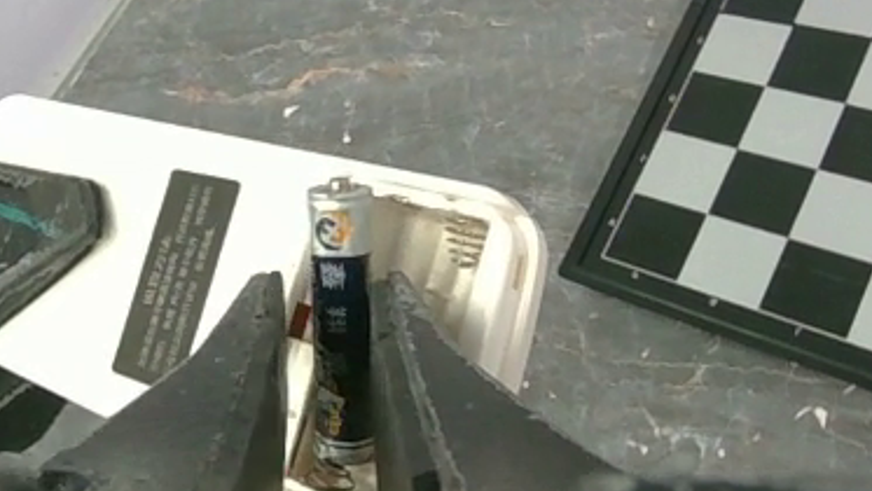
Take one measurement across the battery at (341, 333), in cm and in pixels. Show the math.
Real size ≈ 4.0 cm
Opposite edges: (341, 178), (341, 464)
Size in pixels = 464 - 178 = 286 px
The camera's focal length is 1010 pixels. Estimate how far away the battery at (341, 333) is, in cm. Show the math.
Distance = focal length × real size / size in pixels = 1010 × 4.0 / 286 = 14.1 cm
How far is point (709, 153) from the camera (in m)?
0.466
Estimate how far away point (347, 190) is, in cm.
13.6
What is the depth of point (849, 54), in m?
0.461
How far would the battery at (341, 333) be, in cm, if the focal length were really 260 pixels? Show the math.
Distance = focal length × real size / size in pixels = 260 × 4.0 / 286 = 3.6 cm
